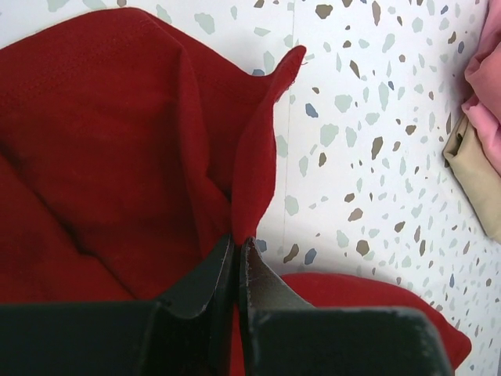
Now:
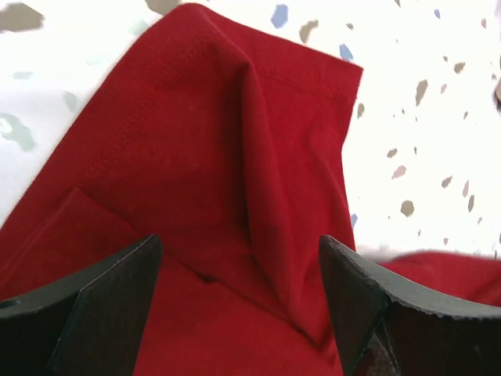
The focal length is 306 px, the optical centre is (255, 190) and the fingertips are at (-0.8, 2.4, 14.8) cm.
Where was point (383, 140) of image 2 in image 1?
[342, 185]
